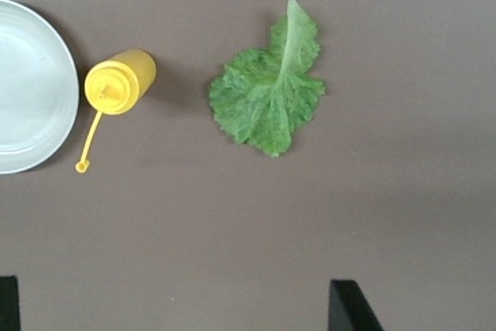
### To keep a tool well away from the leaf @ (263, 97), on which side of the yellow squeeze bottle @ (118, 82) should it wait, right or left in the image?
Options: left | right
left

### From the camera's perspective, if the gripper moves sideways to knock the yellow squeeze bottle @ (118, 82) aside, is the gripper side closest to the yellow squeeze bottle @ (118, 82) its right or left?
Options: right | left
left

